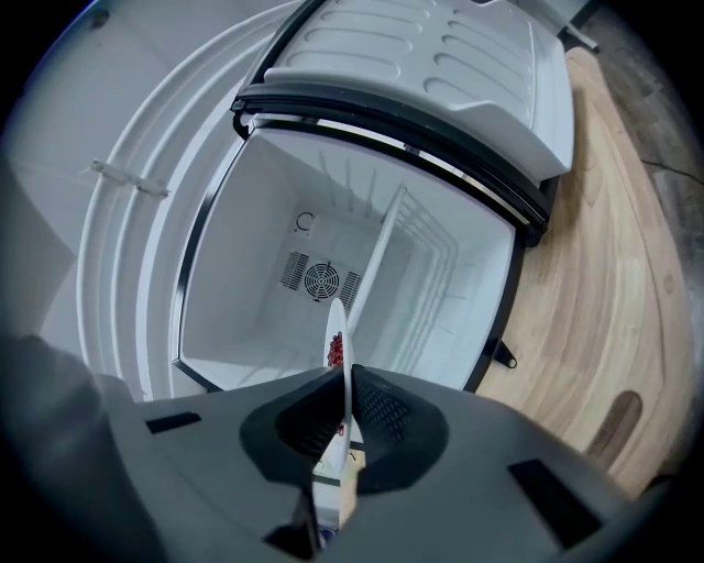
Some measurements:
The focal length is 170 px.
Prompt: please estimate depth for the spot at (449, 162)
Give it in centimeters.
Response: Estimated at 15.0 centimeters.

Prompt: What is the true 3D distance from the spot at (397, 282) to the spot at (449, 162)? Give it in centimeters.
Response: 28.1 centimeters

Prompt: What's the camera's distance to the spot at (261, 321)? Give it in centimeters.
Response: The depth is 38.8 centimeters.

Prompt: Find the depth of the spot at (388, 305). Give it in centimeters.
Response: That's 39.8 centimeters.

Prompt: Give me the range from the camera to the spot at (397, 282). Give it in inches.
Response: That's 15.6 inches.

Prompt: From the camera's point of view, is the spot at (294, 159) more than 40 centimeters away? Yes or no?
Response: No.

